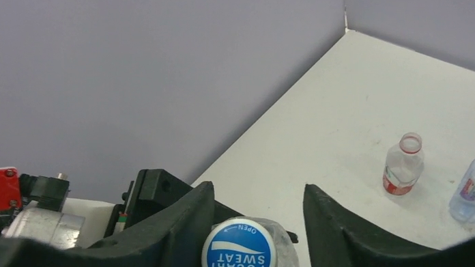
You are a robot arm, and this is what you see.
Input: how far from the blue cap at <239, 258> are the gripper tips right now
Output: Something like 45mm.
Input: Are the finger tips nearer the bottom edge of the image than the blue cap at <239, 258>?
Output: No.
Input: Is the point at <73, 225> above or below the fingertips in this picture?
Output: In the picture, the point at <73, 225> is below the fingertips.
